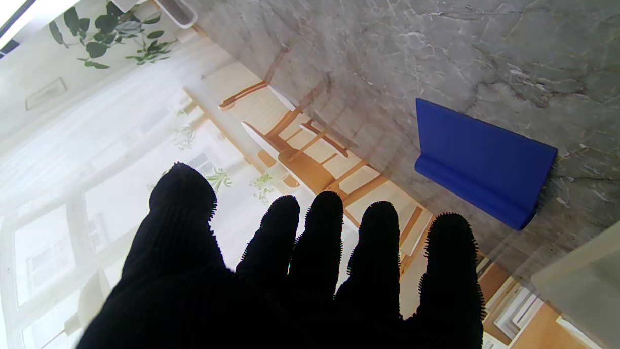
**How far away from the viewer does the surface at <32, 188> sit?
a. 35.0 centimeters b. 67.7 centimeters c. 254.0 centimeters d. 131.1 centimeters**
b. 67.7 centimeters

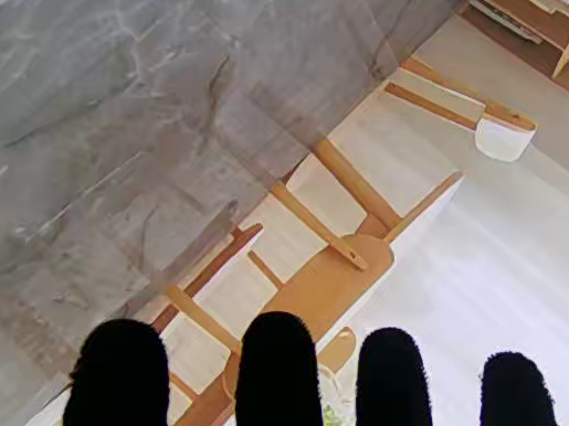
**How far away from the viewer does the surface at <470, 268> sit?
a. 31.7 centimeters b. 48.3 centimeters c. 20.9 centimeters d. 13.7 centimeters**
b. 48.3 centimeters

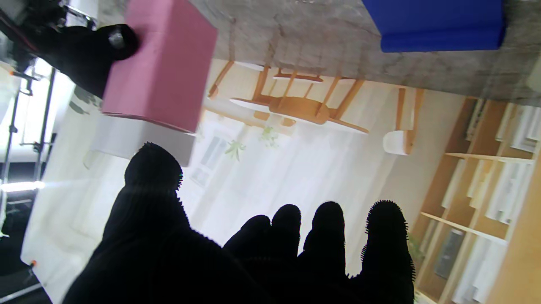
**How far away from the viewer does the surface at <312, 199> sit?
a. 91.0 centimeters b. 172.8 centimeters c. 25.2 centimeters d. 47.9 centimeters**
d. 47.9 centimeters

